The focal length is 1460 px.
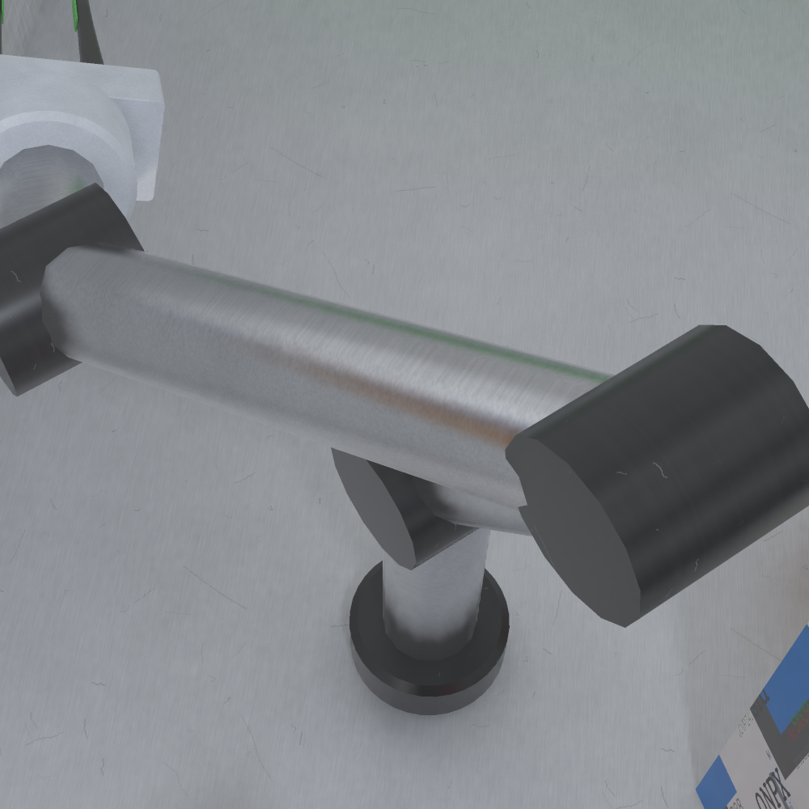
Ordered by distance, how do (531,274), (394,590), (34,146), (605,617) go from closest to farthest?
(605,617) → (34,146) → (394,590) → (531,274)

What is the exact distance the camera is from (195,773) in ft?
2.273

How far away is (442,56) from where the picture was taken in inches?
36.44

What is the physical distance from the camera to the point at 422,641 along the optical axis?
66.6cm

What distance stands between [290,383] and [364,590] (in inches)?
10.71

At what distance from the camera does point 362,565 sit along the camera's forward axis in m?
0.748

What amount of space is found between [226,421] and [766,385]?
0.454m

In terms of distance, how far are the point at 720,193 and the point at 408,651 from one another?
360mm

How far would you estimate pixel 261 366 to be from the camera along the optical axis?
0.456 metres

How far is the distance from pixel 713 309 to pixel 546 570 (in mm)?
192

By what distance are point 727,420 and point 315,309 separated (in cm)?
14.5

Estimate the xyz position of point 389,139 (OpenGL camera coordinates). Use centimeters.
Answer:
(-0.9, 16.2, -89.1)

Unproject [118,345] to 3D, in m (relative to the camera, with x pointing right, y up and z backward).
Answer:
(-0.098, 0.020, -0.499)

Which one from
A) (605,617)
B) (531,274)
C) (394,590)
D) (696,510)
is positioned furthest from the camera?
(531,274)

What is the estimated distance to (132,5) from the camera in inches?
37.18

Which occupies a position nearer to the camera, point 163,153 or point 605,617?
point 605,617

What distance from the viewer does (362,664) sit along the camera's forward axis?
0.694 metres

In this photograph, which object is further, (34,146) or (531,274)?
(531,274)

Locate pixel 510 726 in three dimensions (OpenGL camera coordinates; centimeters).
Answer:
(5.1, -15.6, -70.6)

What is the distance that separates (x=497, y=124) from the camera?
2.945 feet

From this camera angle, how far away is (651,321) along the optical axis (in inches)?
32.52

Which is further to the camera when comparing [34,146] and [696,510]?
[34,146]

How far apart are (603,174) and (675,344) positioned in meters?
0.498
